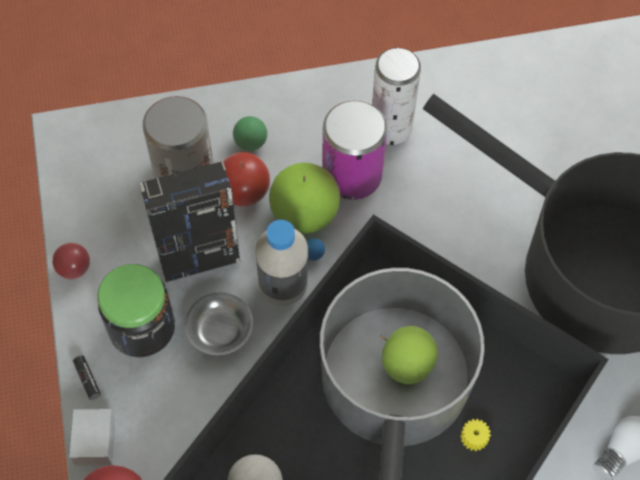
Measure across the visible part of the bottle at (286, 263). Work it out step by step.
True size ≈ 5.6 cm
Opposite edges: (256, 263), (307, 263)
Size in the image = 307 - 256 = 51 px
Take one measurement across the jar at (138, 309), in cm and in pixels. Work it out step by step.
True size ≈ 7.4 cm
Opposite edges: (103, 321), (169, 299)
Size in the image = √((169 - 103)² + (321 - 299)²) = 70 px
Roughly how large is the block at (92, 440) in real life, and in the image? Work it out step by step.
True size ≈ 5.7 cm
Opposite edges: (92, 409), (92, 464)
Size in the image = 464 - 409 = 55 px
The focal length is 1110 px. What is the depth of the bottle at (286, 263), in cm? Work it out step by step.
Depth = focal length × true size / size in the image = 1110 × 5.6 / 51 = 121.9 cm
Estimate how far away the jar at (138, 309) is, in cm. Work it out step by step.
Depth = focal length × true size / size in the image = 1110 × 7.4 / 70 = 117.3 cm
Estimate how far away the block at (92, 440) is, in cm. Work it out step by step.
Depth = focal length × true size / size in the image = 1110 × 5.7 / 55 = 115.0 cm
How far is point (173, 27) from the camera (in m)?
2.392
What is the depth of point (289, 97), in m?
1.409
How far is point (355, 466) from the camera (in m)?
1.183
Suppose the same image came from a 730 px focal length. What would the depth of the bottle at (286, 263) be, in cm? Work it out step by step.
Depth = focal length × true size / size in the image = 730 × 5.6 / 51 = 80.2 cm
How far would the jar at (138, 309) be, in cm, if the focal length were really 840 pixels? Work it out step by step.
Depth = focal length × true size / size in the image = 840 × 7.4 / 70 = 88.8 cm
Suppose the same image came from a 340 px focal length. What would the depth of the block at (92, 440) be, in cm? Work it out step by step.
Depth = focal length × true size / size in the image = 340 × 5.7 / 55 = 35.2 cm
